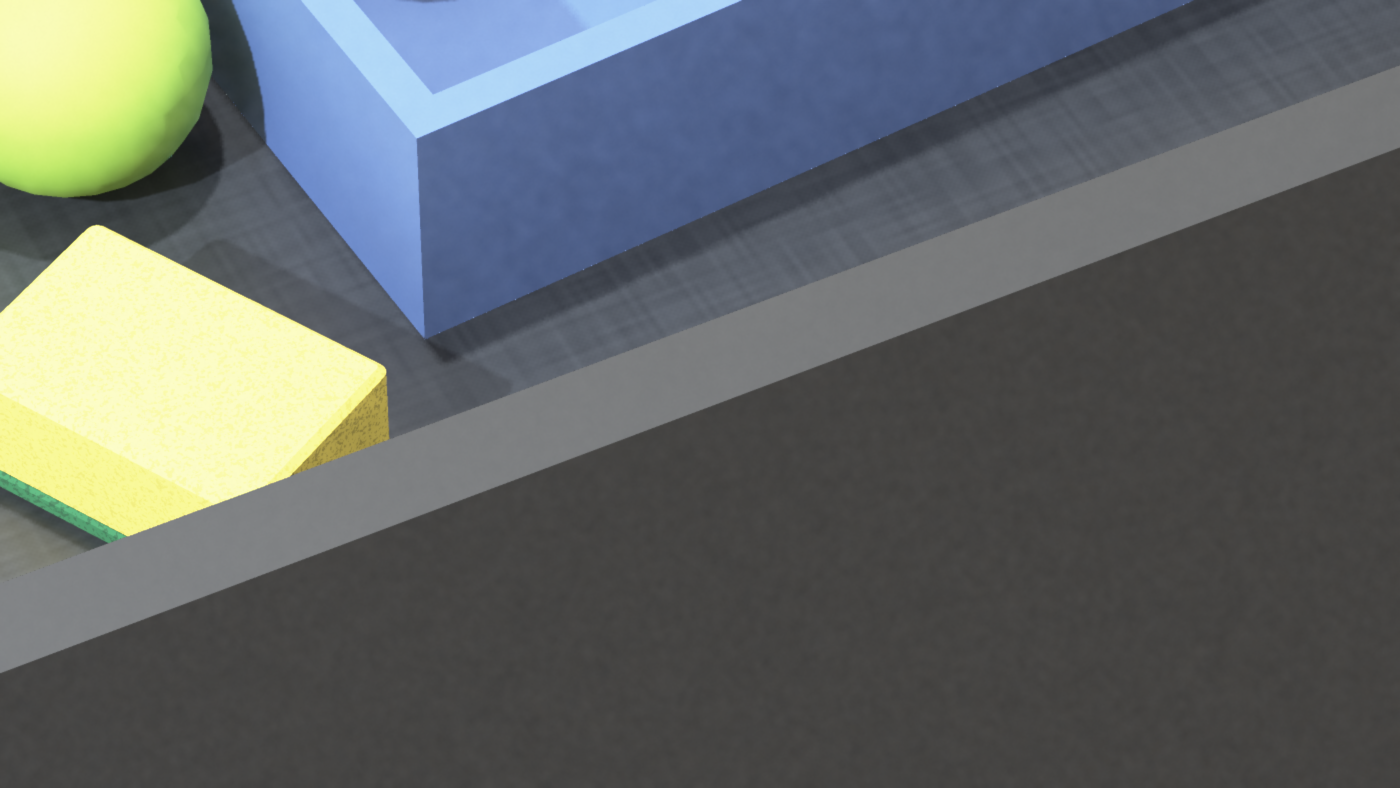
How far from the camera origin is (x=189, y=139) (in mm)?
1529

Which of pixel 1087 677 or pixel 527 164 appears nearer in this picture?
pixel 1087 677

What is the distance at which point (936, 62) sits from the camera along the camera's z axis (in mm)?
1523

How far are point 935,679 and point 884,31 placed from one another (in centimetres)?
37.8

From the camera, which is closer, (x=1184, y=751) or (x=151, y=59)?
(x=1184, y=751)

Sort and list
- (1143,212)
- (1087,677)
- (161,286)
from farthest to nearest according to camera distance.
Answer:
(161,286)
(1087,677)
(1143,212)

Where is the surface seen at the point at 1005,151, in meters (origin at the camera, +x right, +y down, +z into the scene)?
(0.084, -0.067, 1.528)

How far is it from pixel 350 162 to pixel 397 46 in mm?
84

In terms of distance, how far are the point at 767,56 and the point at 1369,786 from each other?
30.8 centimetres

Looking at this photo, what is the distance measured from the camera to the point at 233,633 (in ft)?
3.402

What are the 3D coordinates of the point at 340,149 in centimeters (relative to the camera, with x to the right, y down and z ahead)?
(-9.5, -6.5, 147.7)

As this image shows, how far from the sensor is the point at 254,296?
4.883 feet

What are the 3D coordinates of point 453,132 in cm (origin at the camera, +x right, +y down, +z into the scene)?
(-6.3, -6.7, 143.0)

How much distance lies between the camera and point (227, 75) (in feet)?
5.032

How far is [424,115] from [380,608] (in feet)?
1.288

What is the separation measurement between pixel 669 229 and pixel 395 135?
0.333 ft

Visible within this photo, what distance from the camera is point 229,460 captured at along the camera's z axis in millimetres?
1393

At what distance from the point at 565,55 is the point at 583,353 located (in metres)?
0.083

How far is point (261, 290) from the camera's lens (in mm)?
1490

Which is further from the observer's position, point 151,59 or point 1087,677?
point 151,59

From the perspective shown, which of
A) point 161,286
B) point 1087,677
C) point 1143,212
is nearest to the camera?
point 1143,212

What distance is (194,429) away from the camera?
140.0 centimetres

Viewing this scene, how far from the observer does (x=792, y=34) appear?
1480 mm
